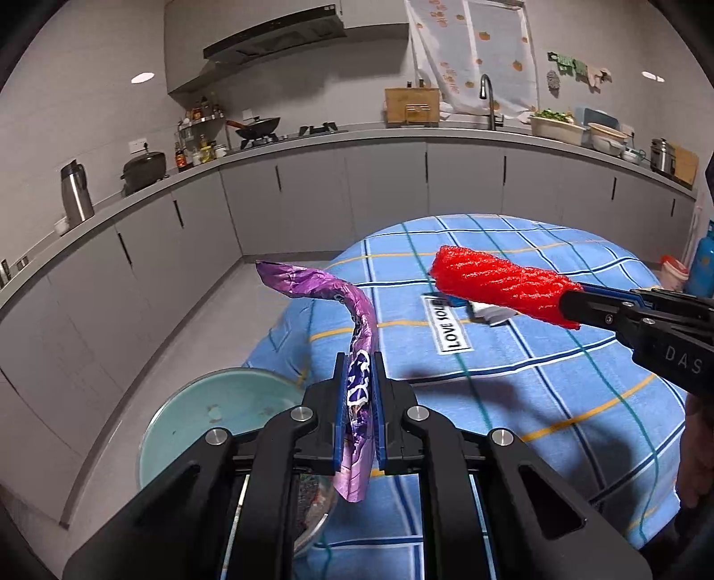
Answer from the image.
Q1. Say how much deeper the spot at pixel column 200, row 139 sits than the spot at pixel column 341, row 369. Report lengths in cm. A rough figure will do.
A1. 159 centimetres, approximately.

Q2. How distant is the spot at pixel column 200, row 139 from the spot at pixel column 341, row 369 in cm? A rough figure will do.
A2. Best guess: 239 centimetres.

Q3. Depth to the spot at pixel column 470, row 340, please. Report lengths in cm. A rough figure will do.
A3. Somewhere near 27 centimetres.

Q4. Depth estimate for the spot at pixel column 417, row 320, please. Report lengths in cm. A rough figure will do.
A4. That's 30 centimetres.

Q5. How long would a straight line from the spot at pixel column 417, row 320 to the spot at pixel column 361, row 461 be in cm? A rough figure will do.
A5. About 22 centimetres apart.

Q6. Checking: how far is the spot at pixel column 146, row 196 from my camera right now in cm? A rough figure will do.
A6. About 94 centimetres from the camera.

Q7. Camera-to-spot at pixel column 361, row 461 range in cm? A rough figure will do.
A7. 10 centimetres or so.

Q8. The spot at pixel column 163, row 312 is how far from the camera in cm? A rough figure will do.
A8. Maybe 112 centimetres.

